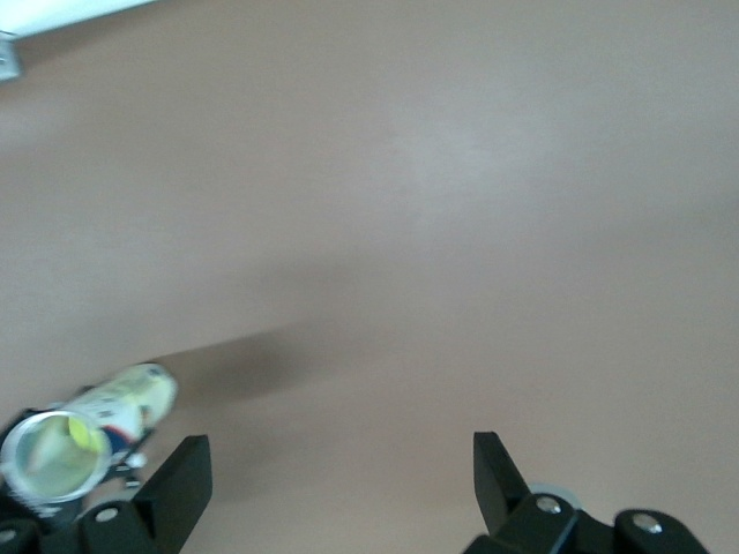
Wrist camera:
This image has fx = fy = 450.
(1) What translation, sideways and vertical only, points the jaws at the can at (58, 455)? A rough figure will do. Write numbers in words.
Solution: Left: two hundred sixty-six millimetres, then down: one hundred twenty-three millimetres
(2) What depth would a depth sensor at the camera report for the can? A rough figure will do. Write numbers in words.
Solution: Three hundred ninety-three millimetres
